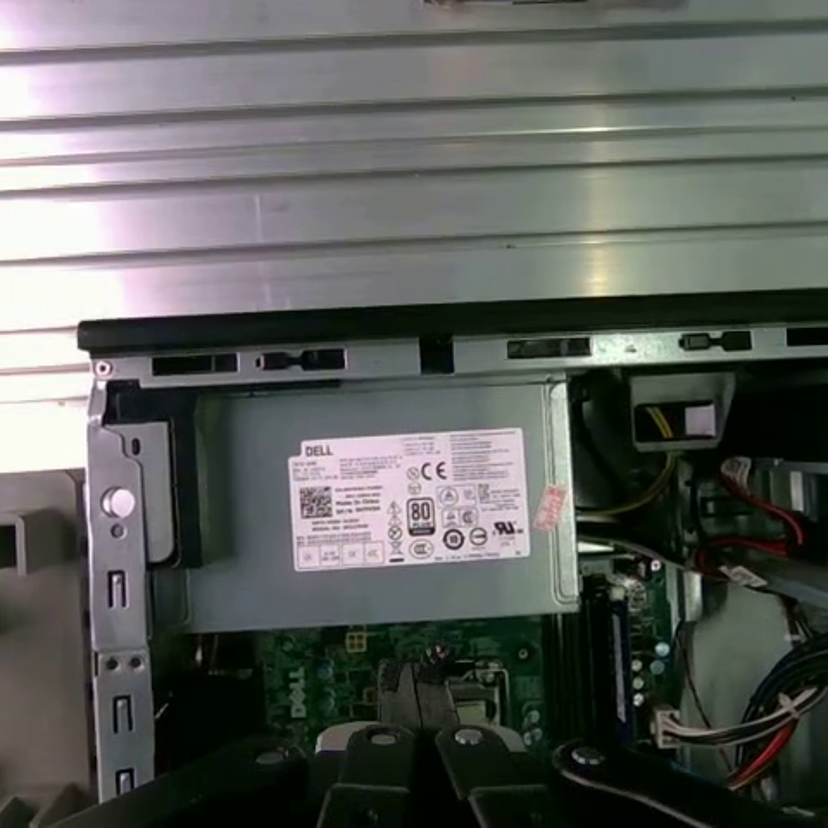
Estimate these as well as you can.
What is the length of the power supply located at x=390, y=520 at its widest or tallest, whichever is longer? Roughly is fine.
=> Roughly 11 centimetres.
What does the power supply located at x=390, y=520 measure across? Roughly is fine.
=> Roughly 8 centimetres.
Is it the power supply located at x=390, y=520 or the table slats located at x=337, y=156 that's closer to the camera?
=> The power supply.
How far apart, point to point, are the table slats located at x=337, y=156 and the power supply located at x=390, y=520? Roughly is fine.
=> Roughly 25 centimetres.
